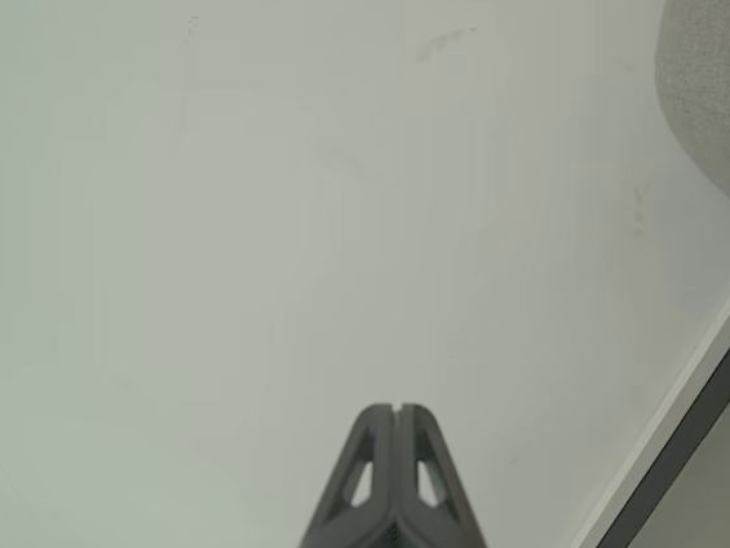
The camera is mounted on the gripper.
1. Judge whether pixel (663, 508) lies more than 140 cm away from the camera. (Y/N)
N
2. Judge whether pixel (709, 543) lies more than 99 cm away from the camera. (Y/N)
N
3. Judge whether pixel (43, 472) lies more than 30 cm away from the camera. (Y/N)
Y
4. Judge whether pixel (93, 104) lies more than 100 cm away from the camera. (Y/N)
N
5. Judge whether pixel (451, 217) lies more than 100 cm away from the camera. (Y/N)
N
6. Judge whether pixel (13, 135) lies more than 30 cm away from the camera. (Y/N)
Y
